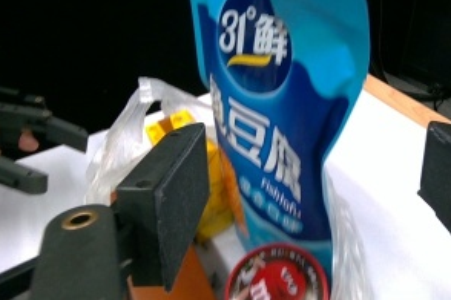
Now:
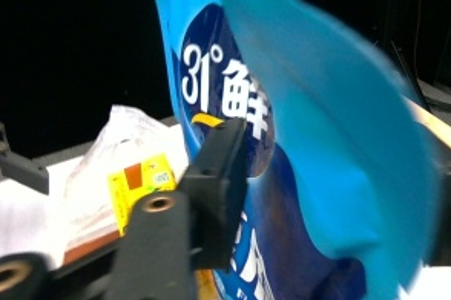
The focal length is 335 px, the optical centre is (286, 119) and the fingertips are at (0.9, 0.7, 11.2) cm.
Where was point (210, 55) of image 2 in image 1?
[246, 14]
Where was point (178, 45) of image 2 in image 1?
[217, 13]
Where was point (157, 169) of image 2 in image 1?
[183, 120]
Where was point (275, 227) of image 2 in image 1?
[294, 110]
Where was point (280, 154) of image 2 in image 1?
[296, 65]
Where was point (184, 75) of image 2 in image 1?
[222, 33]
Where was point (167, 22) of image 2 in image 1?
[199, 2]
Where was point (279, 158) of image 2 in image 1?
[295, 68]
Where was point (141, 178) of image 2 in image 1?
[173, 126]
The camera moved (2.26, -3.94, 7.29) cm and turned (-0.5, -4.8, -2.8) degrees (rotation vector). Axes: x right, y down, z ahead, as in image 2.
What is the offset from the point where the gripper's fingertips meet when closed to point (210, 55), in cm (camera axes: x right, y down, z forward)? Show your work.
Same point in image 1: (246, 14)
Lens distortion: small
Corrected for the turn = (246, 14) rotated by (0.5, 4.8, 2.8) degrees = (279, 10)
Parallax in x = 279 − 210 = 69 px
Pixels from centre = 279 − 286 = -7 px
Depth = (focal length × move right − pixels from centre × move ahead) / parallax = (335 × 2.26 − (-7) × 7.29) / 69 = (757.1 − (-51.03)) / 69 = 808.13 / 69 = 11.7 cm
Right of the camera = (x − centre x) × depth / focal length = (210 − 286) × 11.7 / 335 = -2.7 cm
Down from the camera = (y − centre y) × depth / focal length = (55 − 119) × 11.7 / 335 = -2.2 cm
From the fingertips = (right, down, depth) − fingertips = (-2.7, -2.2, 11.7) − (0.9, 0.7, 11.2) = (-3.6, -2.9, 0.5) cm
If I closed now, would that point be between the fingertips? no
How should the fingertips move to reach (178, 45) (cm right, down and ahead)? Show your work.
Same point in image 1: (217, 13)
Lens distortion: small
Corrected for the turn = (217, 13) rotated by (0.5, 4.8, 2.8) degrees = (251, 9)
Parallax in x = 251 − 178 = 73 px
Pixels from centre = 251 − 286 = -35 px
Depth = (focal length × move right − pixels from centre × move ahead) / parallax = (335 × 2.26 − (-35) × 7.29) / 73 = (757.1 − (-255.15)) / 73 = 1012.25 / 73 = 13.9 cm
Right of the camera = (x − centre x) × depth / focal length = (178 − 286) × 13.9 / 335 = -4.5 cm
Down from the camera = (y − centre y) × depth / focal length = (45 − 119) × 13.9 / 335 = -3.1 cm
From the fingertips = (right, down, depth) − fingertips = (-4.5, -3.1, 13.9) − (0.9, 0.7, 11.2) = (-5.4, -3.8, 2.7) cm
If I closed now, would that point be between the fingertips? no
